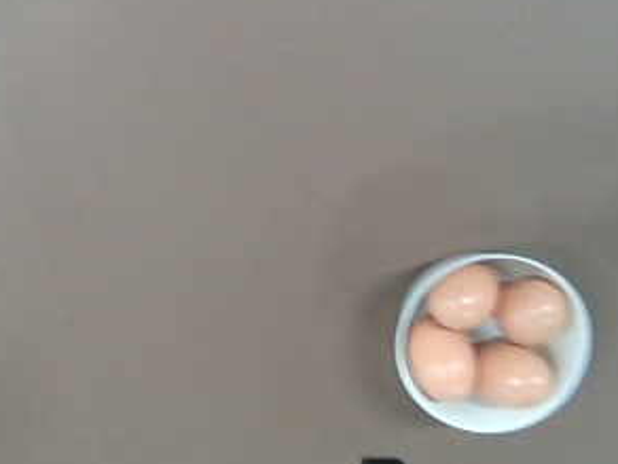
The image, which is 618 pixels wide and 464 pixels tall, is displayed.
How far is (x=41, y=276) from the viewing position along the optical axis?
54.5 centimetres

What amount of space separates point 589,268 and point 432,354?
0.416 ft

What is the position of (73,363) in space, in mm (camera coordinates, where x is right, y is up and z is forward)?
(-165, -92, 562)

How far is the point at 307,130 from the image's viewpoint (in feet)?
1.77

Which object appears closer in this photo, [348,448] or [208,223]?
[208,223]

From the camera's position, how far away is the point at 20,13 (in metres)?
0.50

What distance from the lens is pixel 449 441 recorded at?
0.60 meters

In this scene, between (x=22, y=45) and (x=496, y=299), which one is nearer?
(x=22, y=45)

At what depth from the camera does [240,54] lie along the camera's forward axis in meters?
0.52

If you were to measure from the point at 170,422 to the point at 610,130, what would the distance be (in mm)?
353

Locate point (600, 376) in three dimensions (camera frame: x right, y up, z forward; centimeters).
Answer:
(19.4, -9.7, 59.8)

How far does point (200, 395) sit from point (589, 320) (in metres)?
0.27

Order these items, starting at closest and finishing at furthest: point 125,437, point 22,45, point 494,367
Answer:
point 22,45, point 494,367, point 125,437

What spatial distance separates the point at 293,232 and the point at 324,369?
10.0cm

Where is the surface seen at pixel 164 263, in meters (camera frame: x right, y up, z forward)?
(-0.099, -0.022, 0.551)

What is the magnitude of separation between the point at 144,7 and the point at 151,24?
0.038 feet

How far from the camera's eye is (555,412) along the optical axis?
602 mm

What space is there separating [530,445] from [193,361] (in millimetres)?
241

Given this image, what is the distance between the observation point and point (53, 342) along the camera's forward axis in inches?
21.92

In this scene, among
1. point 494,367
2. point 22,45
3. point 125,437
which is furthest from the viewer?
point 125,437

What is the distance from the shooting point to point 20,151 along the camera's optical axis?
1.715 ft

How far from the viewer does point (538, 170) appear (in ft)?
1.84

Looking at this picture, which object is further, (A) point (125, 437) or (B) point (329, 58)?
(A) point (125, 437)
